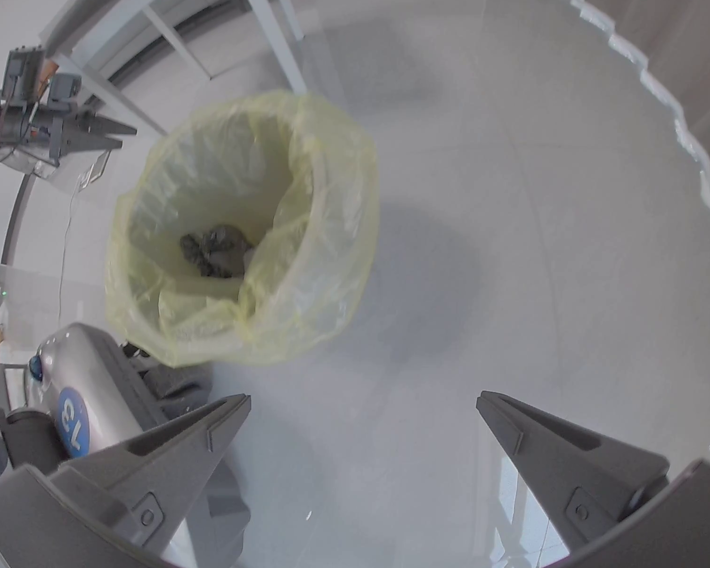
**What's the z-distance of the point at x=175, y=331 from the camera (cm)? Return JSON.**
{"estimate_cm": 16.4}

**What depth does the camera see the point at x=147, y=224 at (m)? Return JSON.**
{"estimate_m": 0.220}

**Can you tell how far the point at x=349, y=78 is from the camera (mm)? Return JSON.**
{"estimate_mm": 463}

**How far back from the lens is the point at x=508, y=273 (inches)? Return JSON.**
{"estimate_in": 13.6}

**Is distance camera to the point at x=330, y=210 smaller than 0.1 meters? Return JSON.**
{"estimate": false}

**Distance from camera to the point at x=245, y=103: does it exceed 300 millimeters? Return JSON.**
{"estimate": false}

